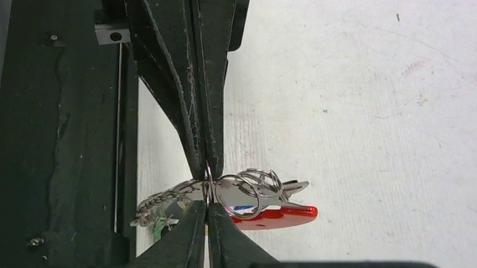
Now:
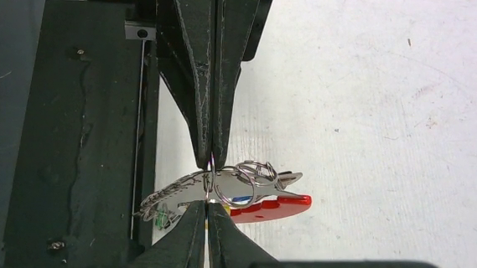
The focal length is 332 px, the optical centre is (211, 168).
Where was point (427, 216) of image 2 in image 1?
[419, 196]
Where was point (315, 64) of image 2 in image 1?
[301, 43]
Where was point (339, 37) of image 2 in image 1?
[325, 14]
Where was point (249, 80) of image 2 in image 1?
[233, 62]
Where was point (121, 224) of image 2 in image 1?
[103, 217]
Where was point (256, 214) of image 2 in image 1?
moved
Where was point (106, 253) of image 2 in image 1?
[89, 247]
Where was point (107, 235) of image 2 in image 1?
[89, 229]
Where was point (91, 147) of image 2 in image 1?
[69, 138]
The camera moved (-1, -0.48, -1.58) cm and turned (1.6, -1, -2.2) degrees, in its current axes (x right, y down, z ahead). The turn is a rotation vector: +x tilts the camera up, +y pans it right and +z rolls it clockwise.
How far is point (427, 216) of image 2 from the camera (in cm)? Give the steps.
In image 1: (419, 196)
Lens distortion: small
Without the rotation = (419, 196) rotated by (-1.6, 1, 2.2) degrees = (426, 214)
Disparity in y = 214 - 216 = -2 px, too small to triangulate
Depth by eye ≈ 38.1 cm
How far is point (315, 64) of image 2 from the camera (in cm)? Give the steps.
In image 1: (301, 43)
Lens distortion: small
Without the rotation = (301, 43) rotated by (-1.6, 1, 2.2) degrees = (311, 57)
Disparity in y = 57 - 64 = -7 px, too small to triangulate
Depth by eye ≈ 43.8 cm
